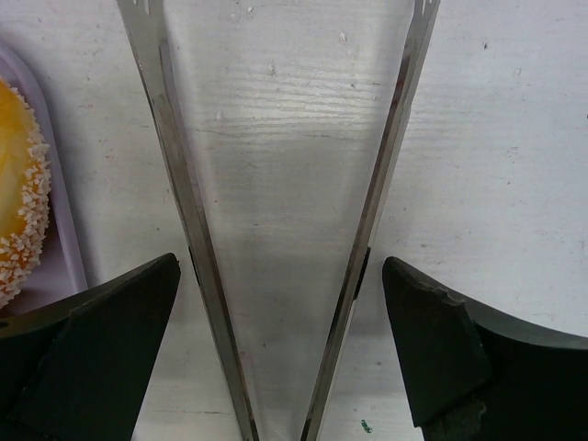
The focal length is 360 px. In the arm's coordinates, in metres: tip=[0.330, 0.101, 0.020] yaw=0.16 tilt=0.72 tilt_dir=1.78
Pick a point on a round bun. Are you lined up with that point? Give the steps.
Round bun: at (25, 179)
Spot straight below the gripper: (280, 260)
Offset right in the picture ≈ -0.082 m
Offset up in the picture ≈ 0.036 m
Picture right, in the arm's axes = (cos(yaw), sin(yaw)) = (cos(0.16), sin(0.16)) = (0.987, 0.159)
Picture up, in the arm's axes = (-sin(yaw), cos(yaw)) = (-0.159, 0.987)
Move = offset right × picture right + offset up × picture up = -0.082 × (0.987, 0.159) + 0.036 × (-0.159, 0.987) = (-0.087, 0.022) m
Goal = tip + move = (0.330, 0.101) + (-0.087, 0.022) = (0.243, 0.123) m
Distance to move = √((-0.087)² + 0.022²) = 0.090 m
Lined up (within 0.02 m)? 0.090 ≥ 0.02, so no
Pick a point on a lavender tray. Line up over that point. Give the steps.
Lavender tray: at (58, 279)
Spot straight below the gripper: (280, 260)
Offset right in the picture ≈ -0.100 m
Offset up in the picture ≈ -0.010 m
Picture right, in the arm's axes = (cos(yaw), sin(yaw)) = (cos(0.16), sin(0.16)) = (0.987, 0.159)
Picture up, in the arm's axes = (-sin(yaw), cos(yaw)) = (-0.159, 0.987)
Move = offset right × picture right + offset up × picture up = -0.100 × (0.987, 0.159) + (-0.010) × (-0.159, 0.987) = (-0.097, -0.026) m
Goal = tip + move = (0.330, 0.101) + (-0.097, -0.026) = (0.233, 0.075) m
Distance to move = √((-0.097)² + (-0.026)²) = 0.100 m
Already lined up (within 0.02 m)? 0.100 ≥ 0.02, so no
